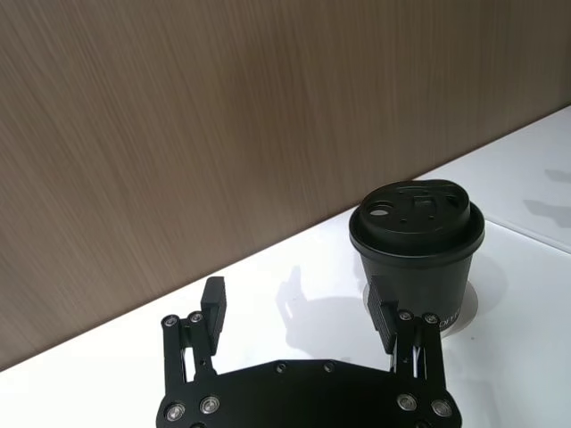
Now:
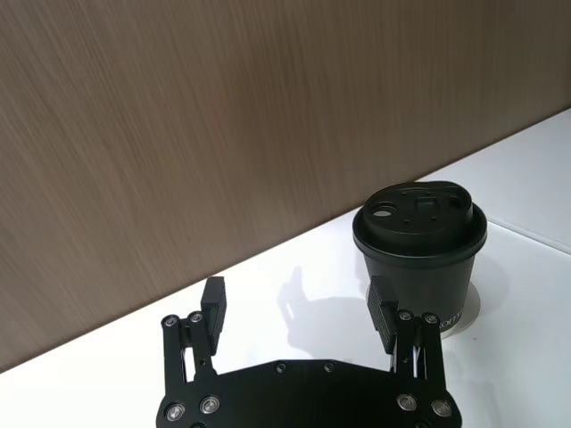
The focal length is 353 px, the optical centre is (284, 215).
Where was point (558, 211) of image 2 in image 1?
[555, 210]
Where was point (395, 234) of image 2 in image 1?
[393, 233]
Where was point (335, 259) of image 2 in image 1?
[333, 258]
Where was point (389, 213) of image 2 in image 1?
[386, 212]
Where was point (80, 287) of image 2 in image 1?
[76, 287]
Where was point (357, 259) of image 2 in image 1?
[355, 258]
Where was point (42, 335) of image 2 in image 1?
[37, 336]
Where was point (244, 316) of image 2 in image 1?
[241, 316]
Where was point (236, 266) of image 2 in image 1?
[234, 265]
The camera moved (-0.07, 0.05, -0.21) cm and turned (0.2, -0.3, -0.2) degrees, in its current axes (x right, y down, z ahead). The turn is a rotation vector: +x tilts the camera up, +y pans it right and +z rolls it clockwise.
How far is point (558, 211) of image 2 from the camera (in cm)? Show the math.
Match in image 1: (555, 210)
Lens distortion: small
With the camera's turn undone = (555, 210) rotated by (-0.2, 0.3, 0.2) degrees = (558, 212)
Shift in y = 212 - 211 = 1 px, too small to triangulate
Estimated depth ≈ 35.9 cm
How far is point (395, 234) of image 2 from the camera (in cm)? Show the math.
Match in image 1: (393, 233)
Lens distortion: small
With the camera's turn undone = (393, 233) rotated by (-0.2, 0.3, 0.2) degrees = (395, 235)
Shift in y = 235 - 234 = 1 px, too small to triangulate
Estimated depth ≈ 21.7 cm
